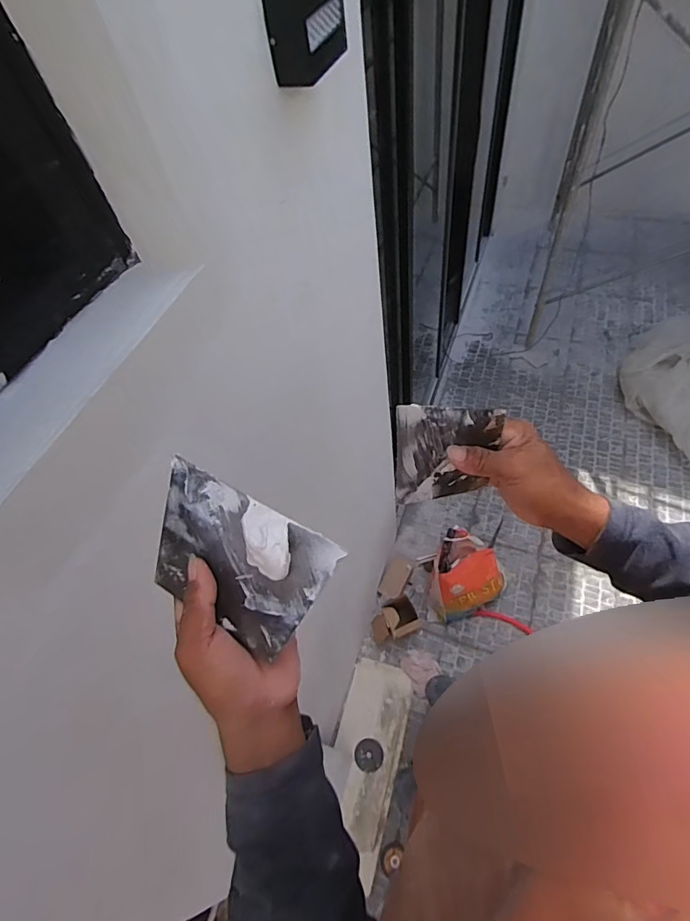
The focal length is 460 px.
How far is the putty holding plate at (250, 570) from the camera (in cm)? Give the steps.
Edge pixels: (170, 466), (334, 572)
Real size ≈ 13.4 cm
Size in the image = √((334 - 170)² + (572 - 466)²) = 195 px
Distance = focal length × real size / size in the image = 460 × 13.4 / 195 = 31.6 cm
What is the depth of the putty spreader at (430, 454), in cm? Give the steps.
Edge pixels: (395, 421), (505, 421)
Real size ≈ 10.4 cm
Size in the image = 505 - 395 = 110 px
Distance = focal length × real size / size in the image = 460 × 10.4 / 110 = 43.5 cm
